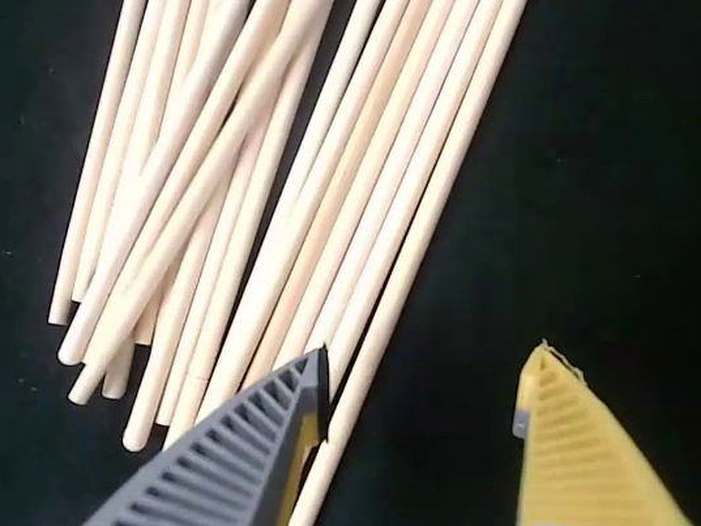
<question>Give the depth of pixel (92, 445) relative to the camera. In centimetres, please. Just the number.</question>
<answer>16.1</answer>
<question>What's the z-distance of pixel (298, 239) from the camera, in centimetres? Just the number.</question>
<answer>15.5</answer>
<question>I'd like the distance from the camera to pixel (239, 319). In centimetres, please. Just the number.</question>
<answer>15.5</answer>
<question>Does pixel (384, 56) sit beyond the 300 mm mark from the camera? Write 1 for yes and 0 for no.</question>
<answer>0</answer>
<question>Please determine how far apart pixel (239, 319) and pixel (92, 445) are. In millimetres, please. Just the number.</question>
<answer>54</answer>
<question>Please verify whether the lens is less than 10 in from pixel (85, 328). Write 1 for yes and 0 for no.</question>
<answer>1</answer>
